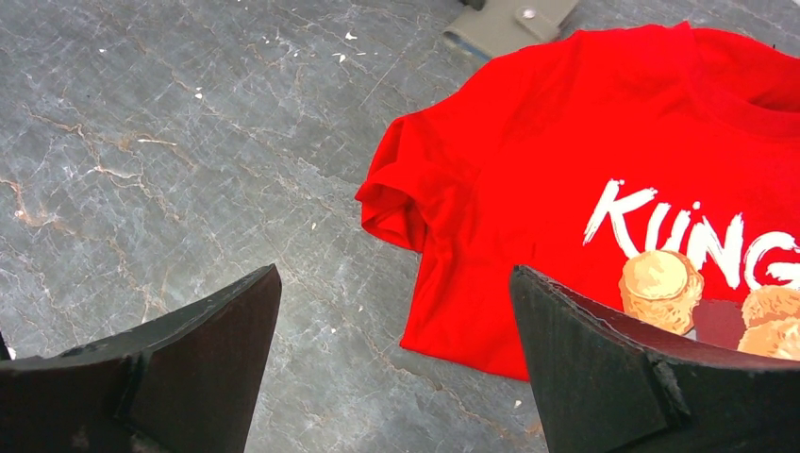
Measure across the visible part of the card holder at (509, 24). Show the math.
True size ≈ 10.4 cm
Edge pixels: (443, 31), (559, 31)
Size in pixels = 559 − 443 = 116 px
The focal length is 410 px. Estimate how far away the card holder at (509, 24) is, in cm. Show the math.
Depth = focal length × true size / size in pixels = 410 × 10.4 / 116 = 36.8 cm
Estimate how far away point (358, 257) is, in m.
0.303
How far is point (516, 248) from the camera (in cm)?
29.7
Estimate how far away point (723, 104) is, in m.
0.320
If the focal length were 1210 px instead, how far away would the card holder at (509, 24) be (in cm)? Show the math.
Depth = focal length × true size / size in pixels = 1210 × 10.4 / 116 = 108.5 cm
